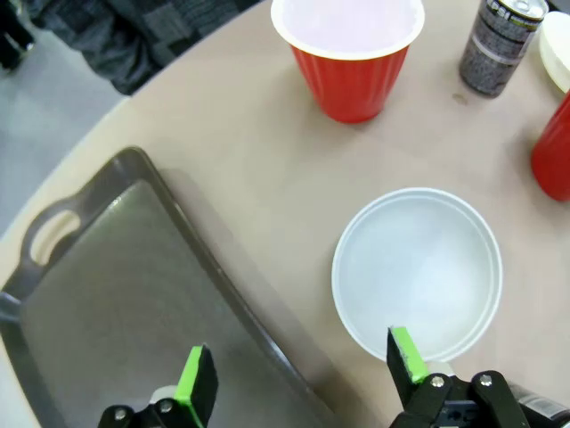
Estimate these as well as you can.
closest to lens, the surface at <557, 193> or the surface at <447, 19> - The surface at <557, 193>
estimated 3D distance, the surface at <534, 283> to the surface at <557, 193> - 89 mm
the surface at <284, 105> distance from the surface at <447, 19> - 224 mm
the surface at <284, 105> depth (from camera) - 269 mm
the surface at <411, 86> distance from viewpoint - 266 mm
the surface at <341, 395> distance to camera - 227 mm
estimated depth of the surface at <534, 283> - 229 mm
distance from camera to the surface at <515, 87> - 260 mm
